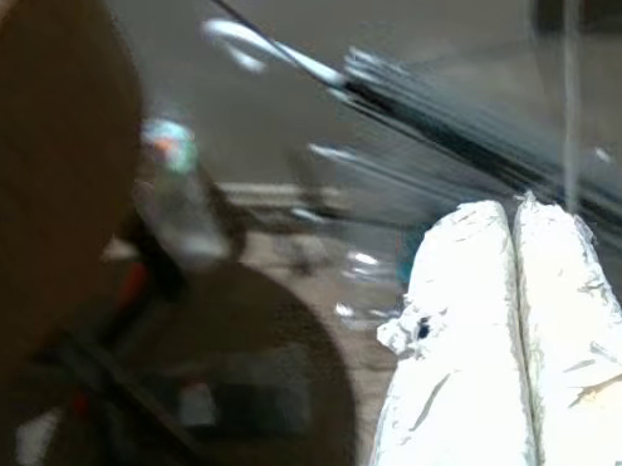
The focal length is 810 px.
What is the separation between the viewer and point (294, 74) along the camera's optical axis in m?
0.786

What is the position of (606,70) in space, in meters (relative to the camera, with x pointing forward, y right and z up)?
(0.699, 0.264, 0.145)

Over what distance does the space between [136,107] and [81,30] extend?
0.075 m

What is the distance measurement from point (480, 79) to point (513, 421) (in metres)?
0.686

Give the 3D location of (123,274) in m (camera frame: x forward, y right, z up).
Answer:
(1.040, -0.224, -0.053)

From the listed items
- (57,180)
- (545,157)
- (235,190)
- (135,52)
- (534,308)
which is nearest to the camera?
(534,308)

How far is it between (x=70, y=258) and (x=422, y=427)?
15.74 inches

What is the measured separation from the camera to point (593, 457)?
7.4 centimetres

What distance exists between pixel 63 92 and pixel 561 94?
0.463 meters

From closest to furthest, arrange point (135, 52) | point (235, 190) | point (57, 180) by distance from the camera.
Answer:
point (57, 180), point (135, 52), point (235, 190)

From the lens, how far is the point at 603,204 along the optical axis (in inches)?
27.61

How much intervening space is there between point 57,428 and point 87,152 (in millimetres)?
572

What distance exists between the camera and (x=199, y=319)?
0.975 m

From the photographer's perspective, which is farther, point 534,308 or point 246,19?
point 246,19

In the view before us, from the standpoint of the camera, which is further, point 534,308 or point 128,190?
point 128,190

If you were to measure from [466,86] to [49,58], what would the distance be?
0.415 m

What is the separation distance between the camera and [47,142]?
42.3 centimetres

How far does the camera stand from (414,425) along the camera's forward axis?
3.20 inches

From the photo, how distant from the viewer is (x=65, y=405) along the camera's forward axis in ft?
3.118

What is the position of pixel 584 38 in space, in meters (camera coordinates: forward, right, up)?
(0.668, 0.232, 0.165)

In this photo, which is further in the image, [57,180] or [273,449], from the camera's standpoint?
[273,449]

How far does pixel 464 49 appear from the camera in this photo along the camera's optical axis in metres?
0.711

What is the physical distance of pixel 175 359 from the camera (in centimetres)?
95.0
